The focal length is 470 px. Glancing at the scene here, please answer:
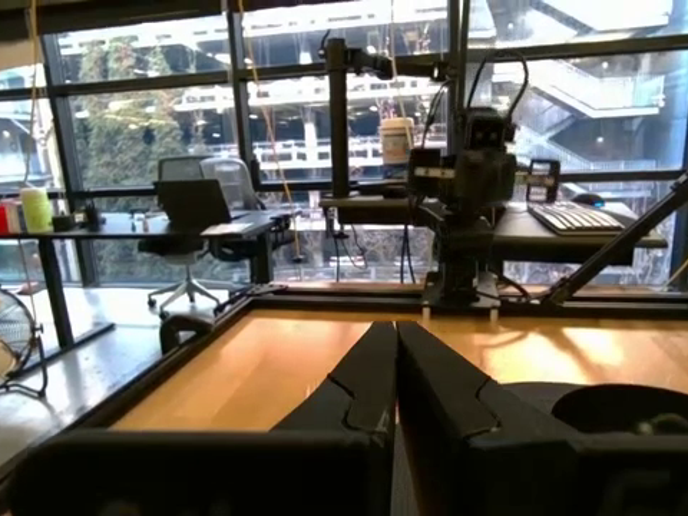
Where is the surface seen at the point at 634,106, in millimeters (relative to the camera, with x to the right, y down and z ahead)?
(1863, -971, 2928)

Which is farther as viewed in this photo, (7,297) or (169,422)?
(7,297)

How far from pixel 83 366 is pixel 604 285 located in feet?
9.160

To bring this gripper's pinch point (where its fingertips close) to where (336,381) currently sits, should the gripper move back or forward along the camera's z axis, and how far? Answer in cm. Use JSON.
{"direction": "back", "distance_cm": 3.6}

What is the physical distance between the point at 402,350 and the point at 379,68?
4.189 feet

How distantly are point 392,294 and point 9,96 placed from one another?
4131mm

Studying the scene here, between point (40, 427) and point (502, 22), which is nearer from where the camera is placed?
point (40, 427)

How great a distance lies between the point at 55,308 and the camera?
112.68 inches

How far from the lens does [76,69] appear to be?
140.42 inches

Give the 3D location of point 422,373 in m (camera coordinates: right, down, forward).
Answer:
(0.013, 0.019, 0.078)

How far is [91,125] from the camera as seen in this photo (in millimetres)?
3634

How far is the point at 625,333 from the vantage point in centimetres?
67.1

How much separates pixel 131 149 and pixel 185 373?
3496 mm

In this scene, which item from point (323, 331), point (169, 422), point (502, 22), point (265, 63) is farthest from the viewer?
point (265, 63)

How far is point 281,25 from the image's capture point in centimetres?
327.4

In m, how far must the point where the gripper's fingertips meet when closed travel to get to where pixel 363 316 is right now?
0.676

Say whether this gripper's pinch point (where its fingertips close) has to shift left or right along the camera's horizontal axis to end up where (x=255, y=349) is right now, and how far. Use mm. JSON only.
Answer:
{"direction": "left", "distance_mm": 139}

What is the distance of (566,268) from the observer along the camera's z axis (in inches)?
39.81

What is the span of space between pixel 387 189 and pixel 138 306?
2.896 m

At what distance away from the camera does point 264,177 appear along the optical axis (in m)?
3.522

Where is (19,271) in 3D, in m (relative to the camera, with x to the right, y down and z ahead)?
(-2.505, 0.106, 3.589)

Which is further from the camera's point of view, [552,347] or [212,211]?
[212,211]

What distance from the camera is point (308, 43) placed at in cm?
327.5

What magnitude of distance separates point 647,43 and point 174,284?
3.684 meters

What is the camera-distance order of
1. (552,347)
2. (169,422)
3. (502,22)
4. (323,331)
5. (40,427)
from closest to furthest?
(169,422) < (552,347) < (323,331) < (40,427) < (502,22)

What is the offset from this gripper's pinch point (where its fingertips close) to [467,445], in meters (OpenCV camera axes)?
(0.003, 0.003, -0.052)

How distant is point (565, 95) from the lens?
9.818 feet
